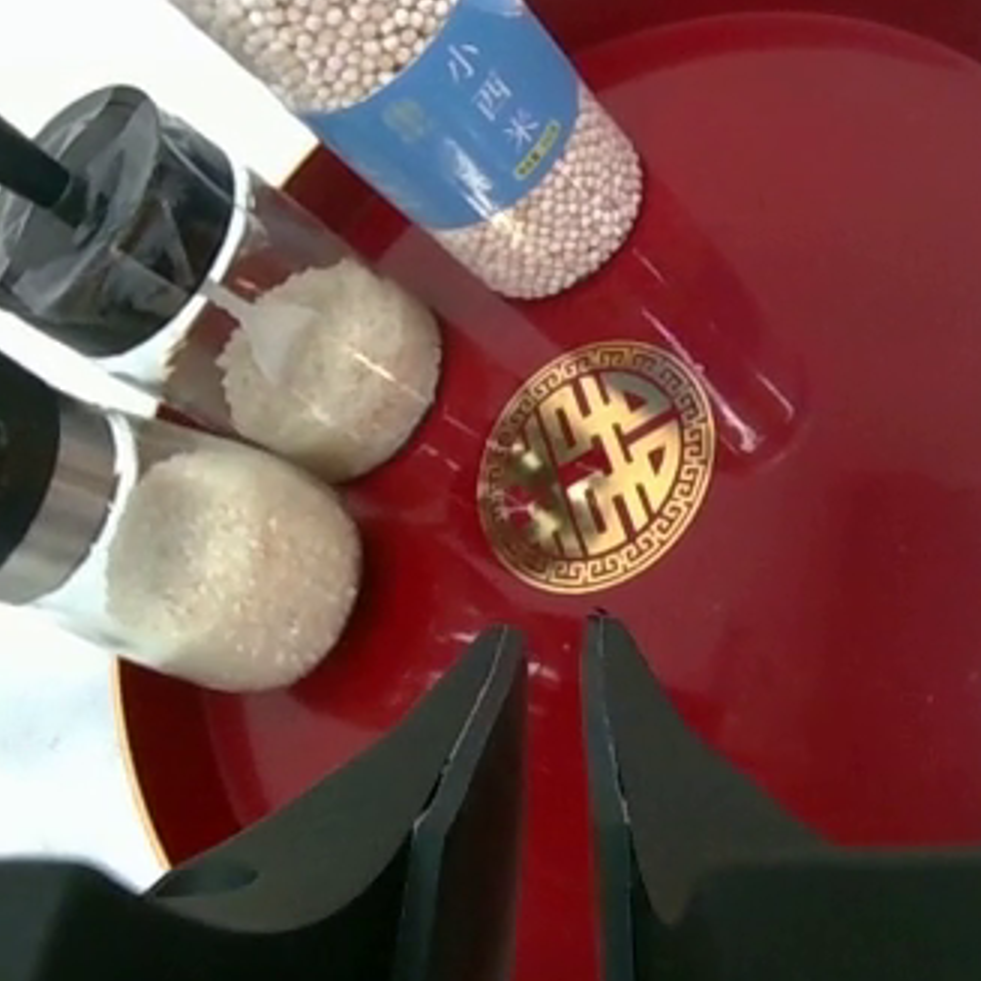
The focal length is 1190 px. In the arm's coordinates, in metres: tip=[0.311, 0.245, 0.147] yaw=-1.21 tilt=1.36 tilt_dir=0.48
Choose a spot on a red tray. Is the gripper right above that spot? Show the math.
Red tray: at (925, 259)
Spot straight below the gripper: (861, 812)
Offset right in the picture: about 0.032 m
Offset up in the picture: about 0.126 m
Picture right, in the arm's axes = (cos(yaw), sin(yaw)) = (cos(-1.21), sin(-1.21)) = (0.353, -0.936)
Picture up, in the arm's axes = (-sin(yaw), cos(yaw)) = (0.936, 0.353)
Move = offset right * picture right + offset up * picture up = 0.032 * (0.353, -0.936) + 0.126 * (0.936, 0.353) = (0.129, 0.015) m
New position = tip + move = (0.311, 0.245) + (0.129, 0.015) = (0.440, 0.260) m
Length of the move = sqrt(0.129^2 + 0.015^2) = 0.130 m
Lined up (within 0.02 m)? 0.130 >= 0.02, so no
